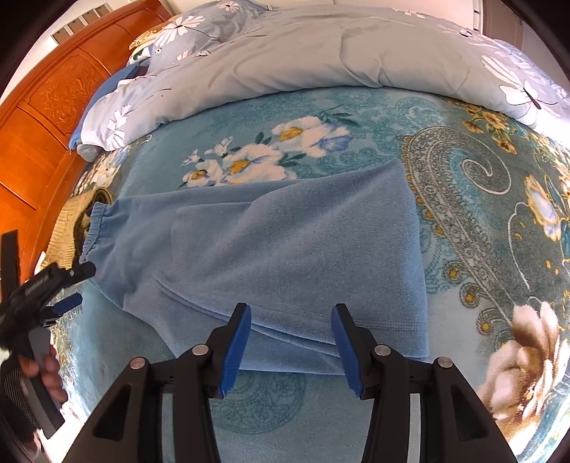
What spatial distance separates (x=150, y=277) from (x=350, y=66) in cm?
37.6

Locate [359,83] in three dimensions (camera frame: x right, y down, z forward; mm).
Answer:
(103, -245, 240)

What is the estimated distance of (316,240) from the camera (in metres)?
0.153

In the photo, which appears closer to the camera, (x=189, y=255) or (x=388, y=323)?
(x=388, y=323)

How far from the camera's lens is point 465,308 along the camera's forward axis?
12.6cm

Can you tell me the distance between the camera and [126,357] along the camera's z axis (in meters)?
0.192

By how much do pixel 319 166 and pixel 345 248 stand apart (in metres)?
0.109

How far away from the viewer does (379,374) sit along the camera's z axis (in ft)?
0.217

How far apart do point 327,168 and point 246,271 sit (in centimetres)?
13.0

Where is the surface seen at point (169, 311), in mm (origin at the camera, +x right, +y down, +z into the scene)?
(-112, 57, 179)

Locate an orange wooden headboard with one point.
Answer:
[46,118]

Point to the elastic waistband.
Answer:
[94,228]

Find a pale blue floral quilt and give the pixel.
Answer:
(321, 57)

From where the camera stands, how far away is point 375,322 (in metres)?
0.121

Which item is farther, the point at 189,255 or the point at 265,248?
the point at 189,255

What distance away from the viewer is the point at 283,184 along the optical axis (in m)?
0.198

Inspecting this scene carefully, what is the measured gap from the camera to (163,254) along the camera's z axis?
0.209 metres

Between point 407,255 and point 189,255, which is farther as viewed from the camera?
point 189,255

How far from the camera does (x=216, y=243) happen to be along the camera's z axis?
7.37 inches

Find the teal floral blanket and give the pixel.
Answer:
(499, 214)

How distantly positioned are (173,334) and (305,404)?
126mm
